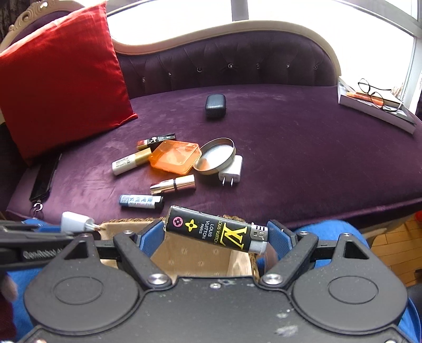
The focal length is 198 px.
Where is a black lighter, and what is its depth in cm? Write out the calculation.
Pixel: (215, 232)
Edges: (166, 218), (266, 242)
Apparent size = √((266 - 166)² + (242 - 218)²) = 103 px
Real size ≈ 6.9 cm
Depth = focal length × real size / apparent size = 198 × 6.9 / 103 = 13.3 cm
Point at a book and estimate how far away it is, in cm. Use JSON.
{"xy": [377, 111], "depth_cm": 37.1}
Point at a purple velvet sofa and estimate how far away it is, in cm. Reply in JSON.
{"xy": [303, 137], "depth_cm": 35.3}
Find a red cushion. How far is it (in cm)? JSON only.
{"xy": [61, 78], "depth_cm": 32.7}
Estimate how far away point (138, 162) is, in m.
0.334
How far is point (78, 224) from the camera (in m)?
0.152
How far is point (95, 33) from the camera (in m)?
0.331
